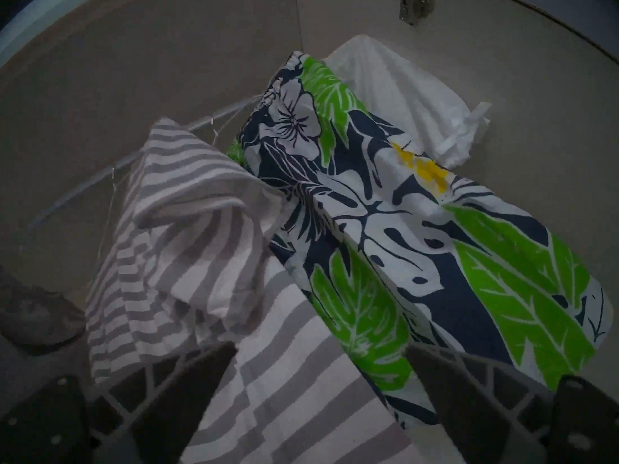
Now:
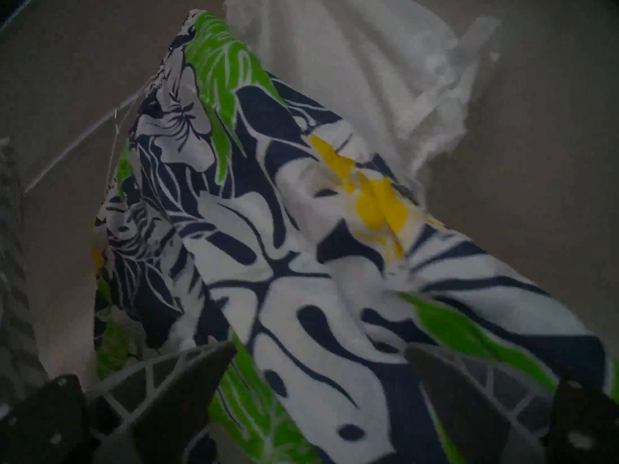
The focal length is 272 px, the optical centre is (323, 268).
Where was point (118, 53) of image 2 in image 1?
[217, 74]
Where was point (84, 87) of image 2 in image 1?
[186, 94]
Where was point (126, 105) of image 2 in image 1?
[222, 116]
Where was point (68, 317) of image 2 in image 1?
hidden
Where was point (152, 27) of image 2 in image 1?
[247, 59]
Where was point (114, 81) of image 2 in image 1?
[210, 95]
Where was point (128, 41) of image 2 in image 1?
[227, 65]
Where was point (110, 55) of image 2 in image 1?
[212, 73]
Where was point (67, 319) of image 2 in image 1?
hidden
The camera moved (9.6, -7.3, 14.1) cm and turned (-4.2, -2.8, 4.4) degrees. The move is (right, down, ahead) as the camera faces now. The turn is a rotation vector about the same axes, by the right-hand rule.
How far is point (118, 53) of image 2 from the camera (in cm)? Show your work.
Match in image 1: (217, 74)
Lens distortion: too large to triangulate
Depth by eye: about 31.6 cm
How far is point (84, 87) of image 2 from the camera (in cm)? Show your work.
Match in image 1: (186, 94)
Lens distortion: too large to triangulate
Depth by eye: about 31.9 cm
